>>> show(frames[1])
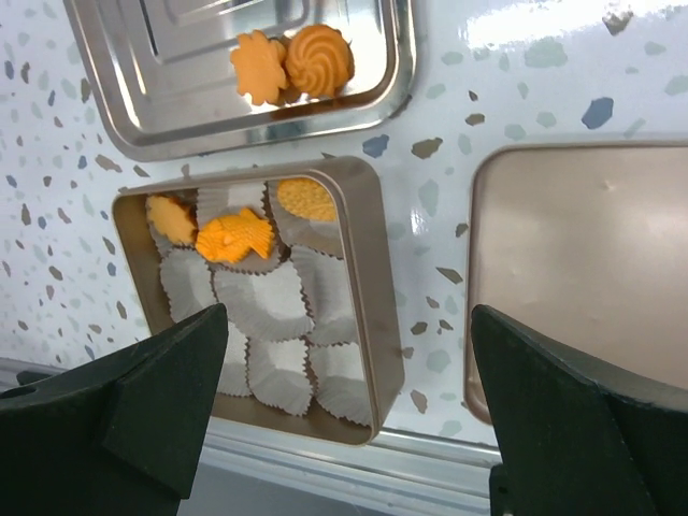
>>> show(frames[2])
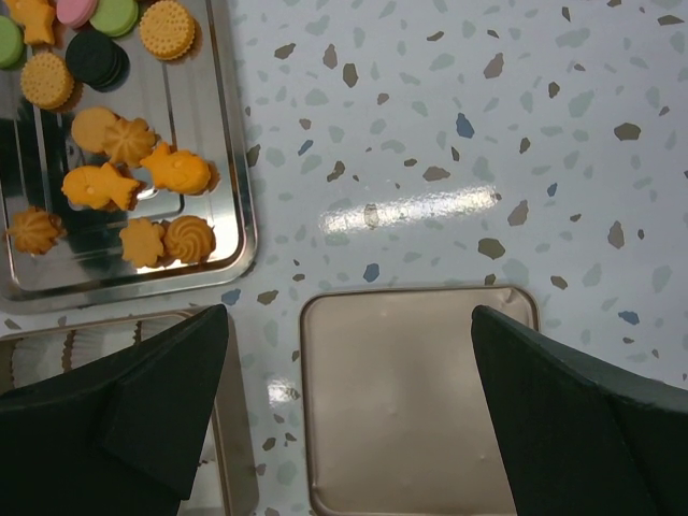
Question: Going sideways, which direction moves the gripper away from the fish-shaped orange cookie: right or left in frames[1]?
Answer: right

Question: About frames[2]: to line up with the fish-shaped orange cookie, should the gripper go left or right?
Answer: left

